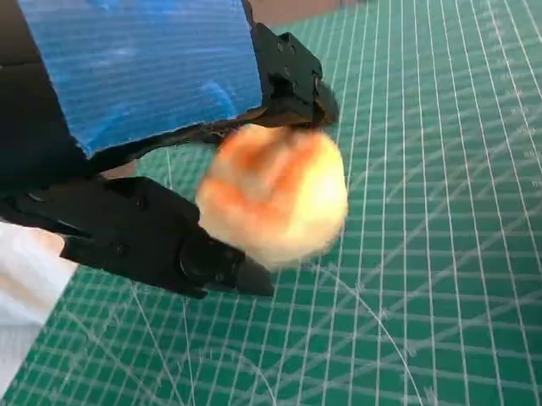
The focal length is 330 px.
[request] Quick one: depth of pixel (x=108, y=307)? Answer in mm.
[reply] ~171 mm
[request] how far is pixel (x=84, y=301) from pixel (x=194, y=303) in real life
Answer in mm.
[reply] ~74 mm
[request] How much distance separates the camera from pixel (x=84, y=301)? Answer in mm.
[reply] ~180 mm
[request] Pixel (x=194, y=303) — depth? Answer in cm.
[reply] ~15 cm
